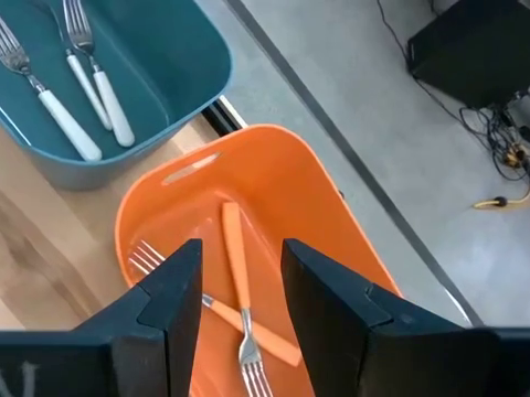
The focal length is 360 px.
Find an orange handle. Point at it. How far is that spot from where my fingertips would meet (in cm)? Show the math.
Where the fingertips would meet: at (252, 259), depth ≈ 10.9 cm
Orange handle: at (232, 211), depth ≈ 39.4 cm
Ahead = object depth - fingertip depth = 39.4 - 10.9 = 28.5 cm
Right of the fingertips ≈ 0.6 cm
Down from the fingertips ≈ -0.4 cm
Distance = √(ahead² + right² + down²) = √(28.5² + 0.6² + (-0.4)²) = 28.5 cm
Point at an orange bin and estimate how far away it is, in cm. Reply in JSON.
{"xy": [256, 169], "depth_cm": 36.0}
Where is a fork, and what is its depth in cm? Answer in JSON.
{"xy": [3, 42], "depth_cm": 34.6}
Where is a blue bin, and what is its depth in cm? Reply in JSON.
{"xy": [163, 56], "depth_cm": 37.4}
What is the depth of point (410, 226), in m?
1.725
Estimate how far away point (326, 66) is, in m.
1.845
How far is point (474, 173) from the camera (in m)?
2.047
